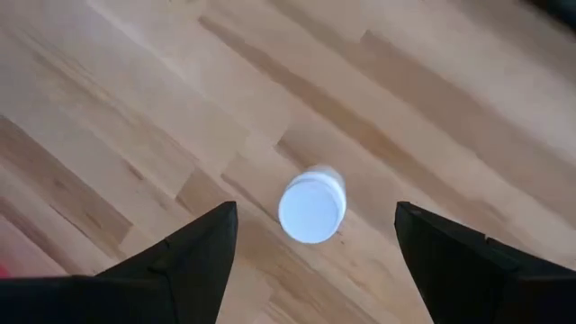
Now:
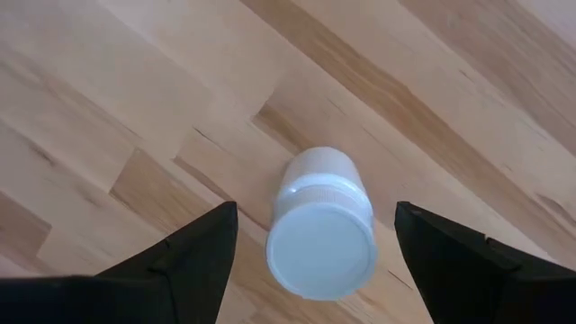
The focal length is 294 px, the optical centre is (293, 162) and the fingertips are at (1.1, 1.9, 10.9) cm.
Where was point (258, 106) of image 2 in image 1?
[278, 138]
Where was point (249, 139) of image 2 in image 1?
[272, 160]
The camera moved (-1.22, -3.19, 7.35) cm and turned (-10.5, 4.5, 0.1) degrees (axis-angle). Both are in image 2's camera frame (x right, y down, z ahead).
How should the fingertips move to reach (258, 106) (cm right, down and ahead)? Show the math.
In image 1: (278, 138)
Lens distortion: small
With the camera's turn undone = (278, 138) rotated by (10.5, -4.5, -0.1) degrees = (254, 82)
Shift in y = 82 - 106 = -24 px
Pixels from centre = 82 - 162 = -80 px
Depth = (focal length · move down - pixels from centre · move ahead) / shift = (294 · (-3.19) - (-80) · 7.35) / (-24) = (-937.86 - (-588)) / (-24) = -349.86 / (-24) = 14.6 cm
Right of the camera = (x - centre x) · depth / focal length = (258 - 293) · 14.6 / 294 = -1.7 cm
Down from the camera = (y - centre y) · depth / focal length = (106 - 162) · 14.6 / 294 = -2.8 cm
From the fingertips = (right, down, depth) - fingertips = (-1.7, -2.8, 14.6) - (1.1, 1.9, 10.9) = (-2.8, -4.7, 3.7) cm
Between the fingers? no
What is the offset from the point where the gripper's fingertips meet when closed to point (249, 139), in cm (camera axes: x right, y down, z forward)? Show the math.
In image 1: (272, 160)
Lens distortion: small
With the camera's turn undone = (272, 160) rotated by (10.5, -4.5, -0.1) degrees = (248, 105)
Shift in y = 105 - 139 = -34 px
Pixels from centre = 105 - 162 = -57 px
Depth = (focal length · move down - pixels from centre · move ahead) / shift = (294 · (-3.19) - (-57) · 7.35) / (-34) = (-937.86 - (-418.95)) / (-34) = -518.91 / (-34) = 15.3 cm
Right of the camera = (x - centre x) · depth / focal length = (249 - 293) · 15.3 / 294 = -2.3 cm
Down from the camera = (y - centre y) · depth / focal length = (139 - 162) · 15.3 / 294 = -1.2 cm
From the fingertips = (right, down, depth) - fingertips = (-2.3, -1.2, 15.3) - (1.1, 1.9, 10.9) = (-3.4, -3.1, 4.4) cm
Between the fingers? no
